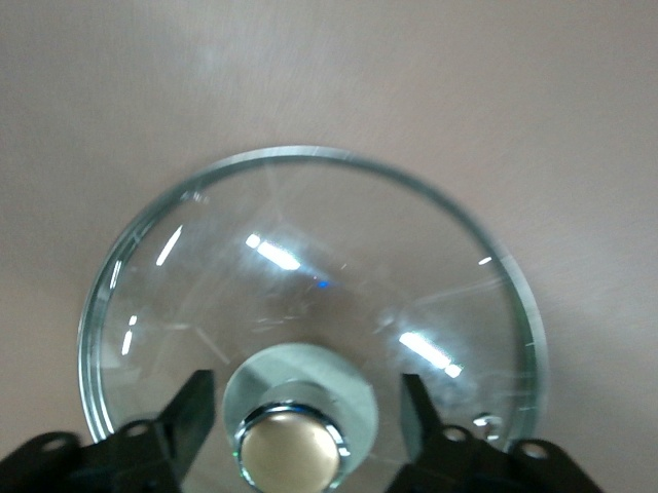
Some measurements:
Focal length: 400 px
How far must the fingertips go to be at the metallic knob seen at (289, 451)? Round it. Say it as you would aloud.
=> two centimetres
